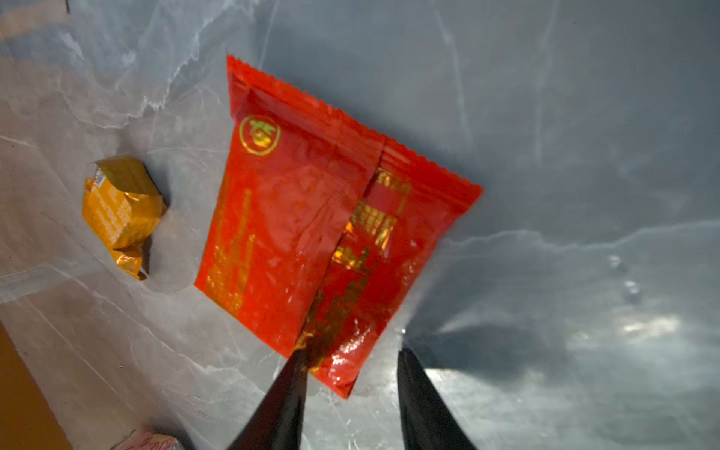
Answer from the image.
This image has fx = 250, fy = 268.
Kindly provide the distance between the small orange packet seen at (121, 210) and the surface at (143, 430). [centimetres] about 25.9 cm
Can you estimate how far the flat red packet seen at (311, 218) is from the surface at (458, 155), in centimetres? about 4.7 cm
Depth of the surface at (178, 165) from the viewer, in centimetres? about 13.1 cm
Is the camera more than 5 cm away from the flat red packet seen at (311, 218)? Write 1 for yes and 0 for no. 1
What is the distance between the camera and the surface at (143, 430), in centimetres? about 25.9 cm
